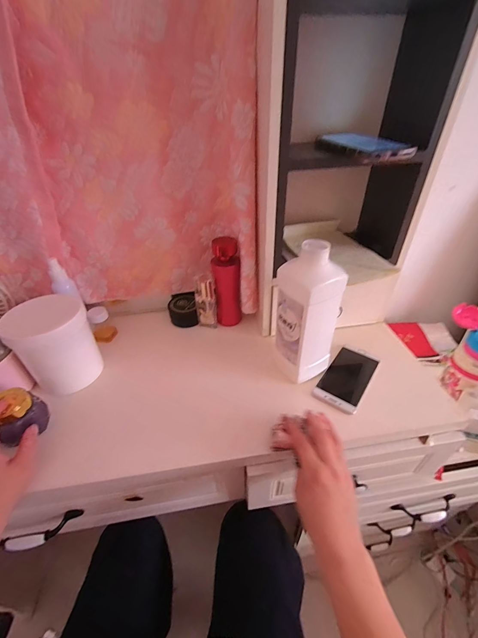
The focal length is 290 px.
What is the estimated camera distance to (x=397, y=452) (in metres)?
0.44

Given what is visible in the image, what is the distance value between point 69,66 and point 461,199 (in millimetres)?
807

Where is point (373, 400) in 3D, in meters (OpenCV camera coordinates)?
(0.216, 0.131, 0.460)

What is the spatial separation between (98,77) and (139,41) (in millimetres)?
75

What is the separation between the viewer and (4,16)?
1.114 ft

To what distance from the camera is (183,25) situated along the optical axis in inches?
15.48

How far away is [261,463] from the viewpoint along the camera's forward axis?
414mm

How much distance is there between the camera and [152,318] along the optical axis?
25.27 inches

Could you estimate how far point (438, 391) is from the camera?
0.48m

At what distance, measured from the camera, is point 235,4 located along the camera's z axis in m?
0.35

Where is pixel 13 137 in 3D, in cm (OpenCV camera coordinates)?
(-32.0, -25.8, 40.6)

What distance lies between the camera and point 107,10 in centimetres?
36.7

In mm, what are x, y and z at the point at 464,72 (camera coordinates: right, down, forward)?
(291, -317, 367)

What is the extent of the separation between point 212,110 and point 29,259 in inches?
16.43

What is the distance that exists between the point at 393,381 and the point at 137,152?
572 millimetres

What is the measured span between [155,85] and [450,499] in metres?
0.92

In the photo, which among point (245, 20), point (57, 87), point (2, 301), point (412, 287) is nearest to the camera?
point (245, 20)

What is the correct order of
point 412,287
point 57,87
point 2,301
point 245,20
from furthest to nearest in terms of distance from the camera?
1. point 412,287
2. point 2,301
3. point 57,87
4. point 245,20

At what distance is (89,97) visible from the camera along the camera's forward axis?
41.0cm

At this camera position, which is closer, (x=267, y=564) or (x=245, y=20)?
(x=245, y=20)

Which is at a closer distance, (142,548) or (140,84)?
(140,84)

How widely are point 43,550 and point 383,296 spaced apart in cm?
115.4
